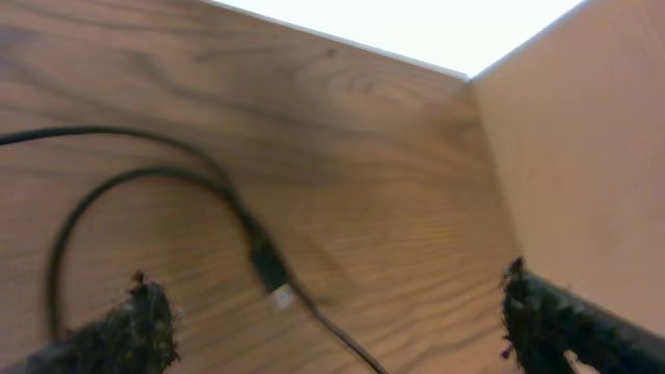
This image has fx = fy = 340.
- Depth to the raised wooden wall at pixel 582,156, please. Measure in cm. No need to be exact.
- Approx. 34 cm
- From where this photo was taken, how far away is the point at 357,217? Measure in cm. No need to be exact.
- Approx. 28 cm
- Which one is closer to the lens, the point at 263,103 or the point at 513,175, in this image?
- The point at 263,103
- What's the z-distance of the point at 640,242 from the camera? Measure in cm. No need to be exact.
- Approx. 30 cm
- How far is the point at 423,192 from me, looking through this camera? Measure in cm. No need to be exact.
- Approx. 34 cm
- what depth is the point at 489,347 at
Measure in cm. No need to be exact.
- Approx. 31 cm
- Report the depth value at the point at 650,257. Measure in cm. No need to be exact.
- Approx. 30 cm
